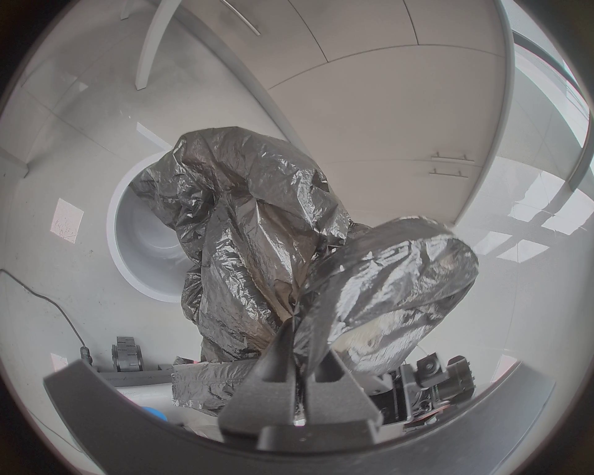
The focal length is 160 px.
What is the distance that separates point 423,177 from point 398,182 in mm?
111

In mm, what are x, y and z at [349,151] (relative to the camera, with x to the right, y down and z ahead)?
(200, -328, 553)

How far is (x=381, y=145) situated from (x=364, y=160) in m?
0.10

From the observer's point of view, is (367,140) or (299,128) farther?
(299,128)

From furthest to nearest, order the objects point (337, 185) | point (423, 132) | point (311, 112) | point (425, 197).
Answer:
point (337, 185) → point (425, 197) → point (311, 112) → point (423, 132)

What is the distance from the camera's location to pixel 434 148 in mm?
367

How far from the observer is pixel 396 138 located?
0.41 metres

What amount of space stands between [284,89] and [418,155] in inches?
19.23

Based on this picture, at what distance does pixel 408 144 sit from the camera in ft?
1.34

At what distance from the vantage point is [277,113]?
0.54 m

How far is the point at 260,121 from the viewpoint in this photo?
1.764 feet

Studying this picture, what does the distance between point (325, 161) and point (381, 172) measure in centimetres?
24.5

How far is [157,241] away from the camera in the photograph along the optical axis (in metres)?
0.33

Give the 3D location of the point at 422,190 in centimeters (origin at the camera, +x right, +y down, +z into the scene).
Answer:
(54.0, -19.7, 56.3)

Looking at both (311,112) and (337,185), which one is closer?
(311,112)

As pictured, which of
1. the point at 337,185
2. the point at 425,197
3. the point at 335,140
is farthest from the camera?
the point at 337,185

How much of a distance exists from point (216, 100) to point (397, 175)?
2.342 ft

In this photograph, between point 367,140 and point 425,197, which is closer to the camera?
point 367,140

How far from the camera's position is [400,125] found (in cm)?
36.4

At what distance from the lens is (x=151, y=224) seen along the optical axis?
0.31 meters

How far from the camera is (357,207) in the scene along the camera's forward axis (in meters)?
0.93

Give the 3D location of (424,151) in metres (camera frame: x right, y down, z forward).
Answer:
(0.422, -0.280, 0.400)

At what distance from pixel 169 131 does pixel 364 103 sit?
0.54 m
